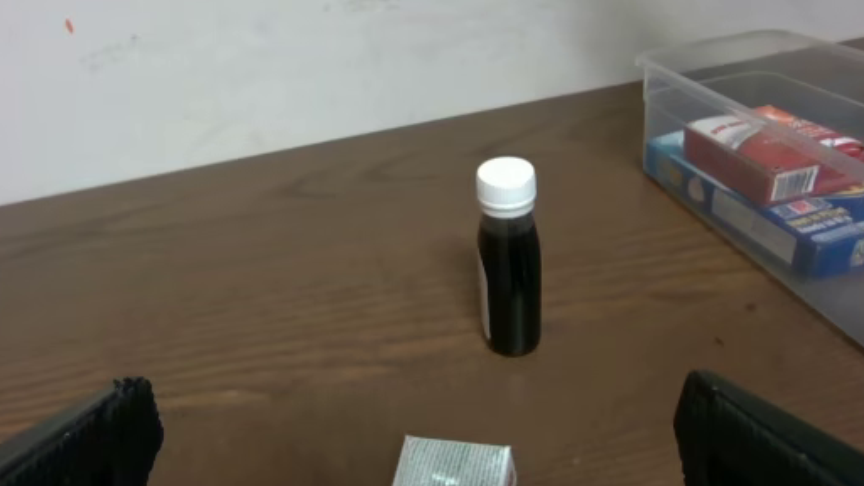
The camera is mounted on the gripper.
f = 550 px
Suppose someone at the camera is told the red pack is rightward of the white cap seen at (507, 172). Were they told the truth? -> Yes.
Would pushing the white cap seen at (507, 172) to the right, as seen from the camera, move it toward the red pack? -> Yes.
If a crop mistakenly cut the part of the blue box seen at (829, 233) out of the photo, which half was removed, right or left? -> Right.
